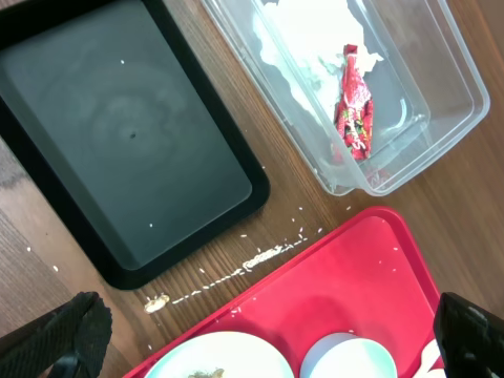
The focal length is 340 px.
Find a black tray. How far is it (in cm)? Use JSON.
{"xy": [114, 137], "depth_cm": 35.3}
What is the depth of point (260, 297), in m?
0.400
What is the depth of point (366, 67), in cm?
41.6
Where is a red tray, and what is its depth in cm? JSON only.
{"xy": [356, 284], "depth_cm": 43.7}
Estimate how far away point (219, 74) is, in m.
0.384
